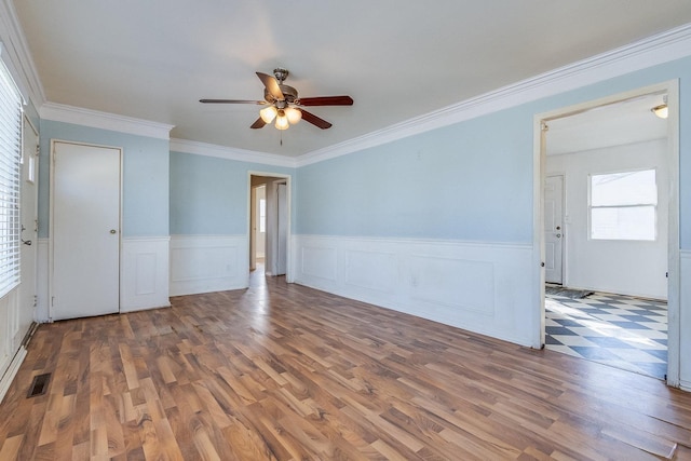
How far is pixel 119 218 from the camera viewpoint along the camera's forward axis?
403 centimetres

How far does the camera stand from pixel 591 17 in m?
2.06

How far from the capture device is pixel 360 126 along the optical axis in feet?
14.1

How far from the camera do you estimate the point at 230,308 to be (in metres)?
4.30

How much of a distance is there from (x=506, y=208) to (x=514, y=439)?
6.95ft

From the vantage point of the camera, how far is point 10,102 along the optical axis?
2.35 metres

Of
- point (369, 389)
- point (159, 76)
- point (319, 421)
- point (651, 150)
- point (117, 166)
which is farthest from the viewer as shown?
point (651, 150)

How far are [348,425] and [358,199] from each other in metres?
3.51

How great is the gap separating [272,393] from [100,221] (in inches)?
131

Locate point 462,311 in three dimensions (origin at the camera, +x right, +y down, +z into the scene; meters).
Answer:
(1.30, 0.90, 3.52)

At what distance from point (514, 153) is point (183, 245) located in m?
4.82

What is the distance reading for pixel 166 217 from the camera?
4387mm

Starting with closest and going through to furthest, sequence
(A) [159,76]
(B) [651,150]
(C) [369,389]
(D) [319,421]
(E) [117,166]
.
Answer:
1. (D) [319,421]
2. (C) [369,389]
3. (A) [159,76]
4. (E) [117,166]
5. (B) [651,150]

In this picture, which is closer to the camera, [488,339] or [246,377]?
[246,377]

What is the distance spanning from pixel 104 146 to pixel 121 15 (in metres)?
2.41

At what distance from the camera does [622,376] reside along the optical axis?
2.39 meters

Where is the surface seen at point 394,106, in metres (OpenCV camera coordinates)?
(0.56, -1.41, 3.59)

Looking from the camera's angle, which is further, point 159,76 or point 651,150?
point 651,150

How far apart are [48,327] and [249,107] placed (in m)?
3.26

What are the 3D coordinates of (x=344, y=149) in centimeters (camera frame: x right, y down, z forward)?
(-1, -132, 514)

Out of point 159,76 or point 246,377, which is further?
point 159,76

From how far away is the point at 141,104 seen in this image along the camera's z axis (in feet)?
11.6

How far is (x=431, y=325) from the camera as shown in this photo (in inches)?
142
